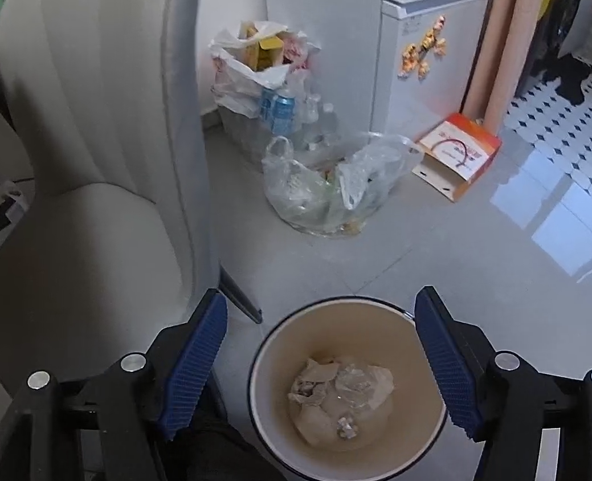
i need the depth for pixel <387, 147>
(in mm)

I'd estimate 769 millimeters.

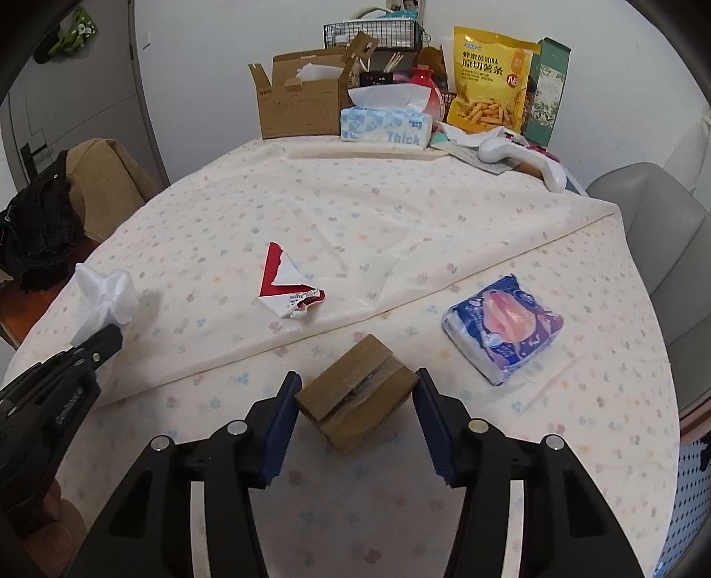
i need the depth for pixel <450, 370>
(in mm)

I'd estimate 148 millimeters.

